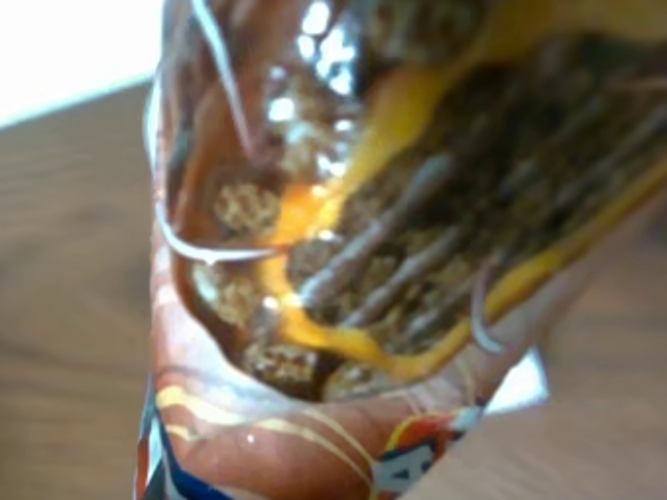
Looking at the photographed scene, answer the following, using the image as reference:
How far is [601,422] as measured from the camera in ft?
0.737

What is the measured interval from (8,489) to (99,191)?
0.152 metres

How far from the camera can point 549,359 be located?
0.763 ft

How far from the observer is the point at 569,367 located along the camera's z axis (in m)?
0.230

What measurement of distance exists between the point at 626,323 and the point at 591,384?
0.023 m

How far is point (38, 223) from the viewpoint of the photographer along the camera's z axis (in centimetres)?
31.2

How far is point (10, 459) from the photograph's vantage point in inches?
11.30

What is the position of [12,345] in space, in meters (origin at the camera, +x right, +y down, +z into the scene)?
(-0.162, 0.049, 0.301)

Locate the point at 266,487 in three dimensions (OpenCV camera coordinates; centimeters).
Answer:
(-0.8, 2.6, 7.0)

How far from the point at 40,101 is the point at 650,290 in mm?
286

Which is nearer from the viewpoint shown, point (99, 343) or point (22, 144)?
point (99, 343)

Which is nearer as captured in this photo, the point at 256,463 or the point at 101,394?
the point at 256,463

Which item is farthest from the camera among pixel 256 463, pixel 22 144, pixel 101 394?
pixel 22 144

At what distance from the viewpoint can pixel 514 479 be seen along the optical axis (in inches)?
8.95

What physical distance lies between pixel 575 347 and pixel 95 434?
199mm

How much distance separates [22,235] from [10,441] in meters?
0.105

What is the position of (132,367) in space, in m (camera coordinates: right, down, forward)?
(-0.091, 0.053, 0.278)

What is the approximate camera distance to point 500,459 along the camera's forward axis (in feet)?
0.755

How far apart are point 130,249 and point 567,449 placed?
19.4cm

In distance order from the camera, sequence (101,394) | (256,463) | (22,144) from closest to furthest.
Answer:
(256,463), (101,394), (22,144)

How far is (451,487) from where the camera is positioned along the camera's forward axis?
0.761ft

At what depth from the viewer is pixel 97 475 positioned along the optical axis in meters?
0.272

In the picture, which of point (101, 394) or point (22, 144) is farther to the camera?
point (22, 144)
